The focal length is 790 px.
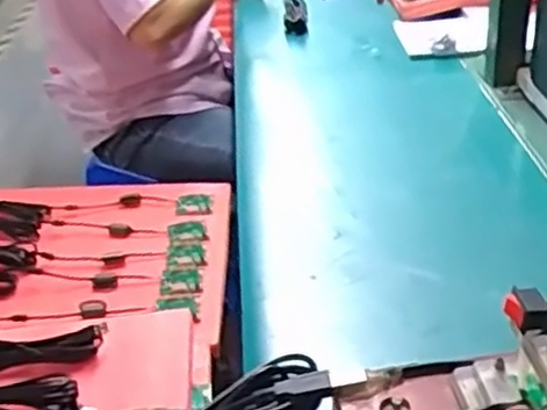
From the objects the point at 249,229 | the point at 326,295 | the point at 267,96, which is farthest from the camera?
the point at 267,96

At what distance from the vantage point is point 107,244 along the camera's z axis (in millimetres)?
1221

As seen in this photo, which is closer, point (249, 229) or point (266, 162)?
point (249, 229)

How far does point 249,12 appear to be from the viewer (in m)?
1.452

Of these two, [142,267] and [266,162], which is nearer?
[266,162]

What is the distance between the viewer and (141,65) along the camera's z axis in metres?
1.444

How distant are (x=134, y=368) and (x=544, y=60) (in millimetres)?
640

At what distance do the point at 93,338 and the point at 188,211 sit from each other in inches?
20.13

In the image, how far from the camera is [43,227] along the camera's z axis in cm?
124.6

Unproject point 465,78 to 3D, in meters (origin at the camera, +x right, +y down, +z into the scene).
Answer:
(0.255, -0.168, 1.055)

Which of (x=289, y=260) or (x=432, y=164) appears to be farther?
(x=432, y=164)

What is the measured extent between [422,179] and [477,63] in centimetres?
37.3

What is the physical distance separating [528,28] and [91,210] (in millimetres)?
713

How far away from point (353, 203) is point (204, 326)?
0.348m

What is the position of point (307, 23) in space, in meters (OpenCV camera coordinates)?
(0.056, -0.289, 1.308)

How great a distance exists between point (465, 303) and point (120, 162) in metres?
0.999

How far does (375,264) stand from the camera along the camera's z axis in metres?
0.674

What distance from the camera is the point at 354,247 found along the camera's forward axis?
699 millimetres

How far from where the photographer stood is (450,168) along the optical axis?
0.837 metres

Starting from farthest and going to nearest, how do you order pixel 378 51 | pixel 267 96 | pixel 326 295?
pixel 378 51 > pixel 267 96 > pixel 326 295

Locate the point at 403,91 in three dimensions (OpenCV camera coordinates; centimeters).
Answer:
(16.7, -14.5, 102.1)

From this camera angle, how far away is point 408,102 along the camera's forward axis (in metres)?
0.982

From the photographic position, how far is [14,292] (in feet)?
3.692
